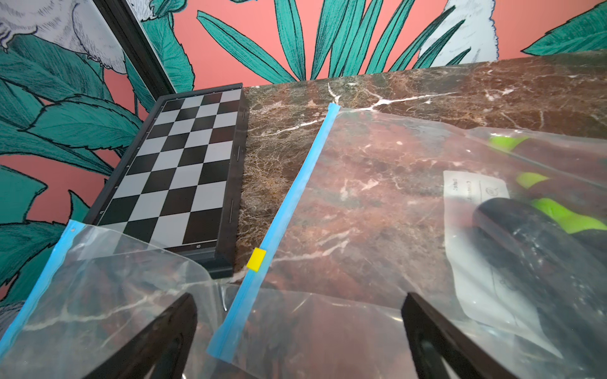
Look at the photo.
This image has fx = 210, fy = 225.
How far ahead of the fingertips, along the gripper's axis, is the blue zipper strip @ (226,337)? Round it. Close to 3cm.
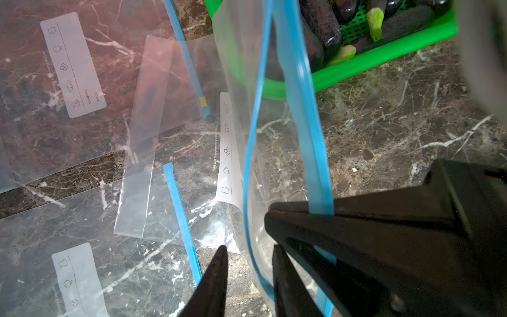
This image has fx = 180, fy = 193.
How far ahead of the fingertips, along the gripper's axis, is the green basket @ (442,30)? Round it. Close to 16cm.
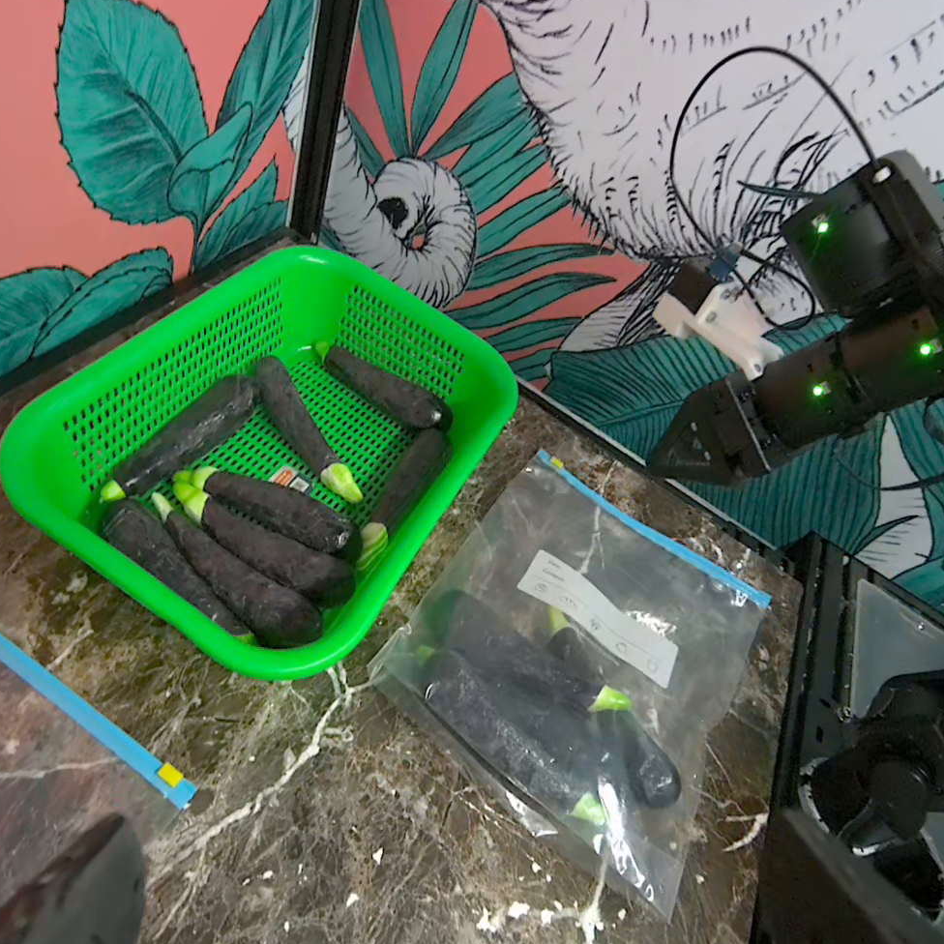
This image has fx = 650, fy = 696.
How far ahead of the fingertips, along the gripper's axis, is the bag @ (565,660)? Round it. Close to 32cm.
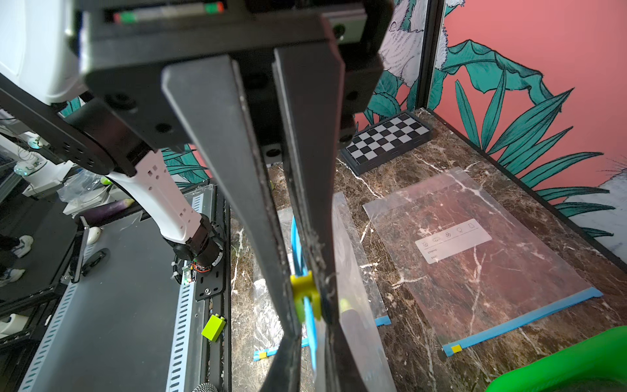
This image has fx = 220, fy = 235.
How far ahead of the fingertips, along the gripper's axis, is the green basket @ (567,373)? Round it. Close to 8cm.
